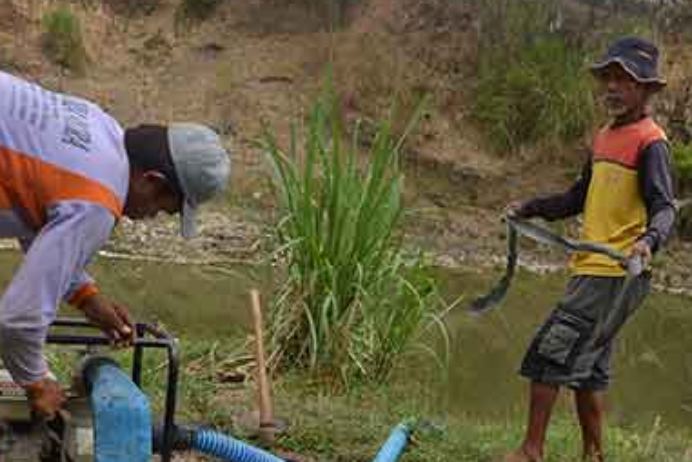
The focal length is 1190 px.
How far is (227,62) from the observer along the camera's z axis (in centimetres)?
1449

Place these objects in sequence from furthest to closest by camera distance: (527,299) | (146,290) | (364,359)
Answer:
1. (527,299)
2. (146,290)
3. (364,359)

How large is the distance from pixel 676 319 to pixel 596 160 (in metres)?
6.34

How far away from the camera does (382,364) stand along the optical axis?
241 inches

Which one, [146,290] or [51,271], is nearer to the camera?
[51,271]

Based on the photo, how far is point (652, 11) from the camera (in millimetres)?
15425

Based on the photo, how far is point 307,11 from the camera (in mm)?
15104

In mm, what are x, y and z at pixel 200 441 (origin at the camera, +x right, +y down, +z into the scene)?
(-400, 577, 3262)

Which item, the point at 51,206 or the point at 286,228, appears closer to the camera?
the point at 51,206

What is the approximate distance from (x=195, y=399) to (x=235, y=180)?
676 centimetres

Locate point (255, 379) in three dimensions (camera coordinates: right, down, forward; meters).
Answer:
(-0.46, 0.74, 5.97)

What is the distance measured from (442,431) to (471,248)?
7.18 m

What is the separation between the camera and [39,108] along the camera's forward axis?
3.00 m

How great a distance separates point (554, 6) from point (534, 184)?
2.71 metres

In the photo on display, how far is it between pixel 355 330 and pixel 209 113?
7.87 m

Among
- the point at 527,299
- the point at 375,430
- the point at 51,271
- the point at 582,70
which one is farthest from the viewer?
the point at 582,70

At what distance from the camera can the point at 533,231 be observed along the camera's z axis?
4587 mm

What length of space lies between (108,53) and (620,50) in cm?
1071

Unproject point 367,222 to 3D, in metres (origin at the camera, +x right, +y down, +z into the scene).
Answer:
(0.11, -0.04, 6.02)

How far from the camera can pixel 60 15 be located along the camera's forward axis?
1371 centimetres

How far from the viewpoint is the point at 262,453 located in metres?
3.46

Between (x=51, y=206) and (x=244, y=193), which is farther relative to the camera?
(x=244, y=193)

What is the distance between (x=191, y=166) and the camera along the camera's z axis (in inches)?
120
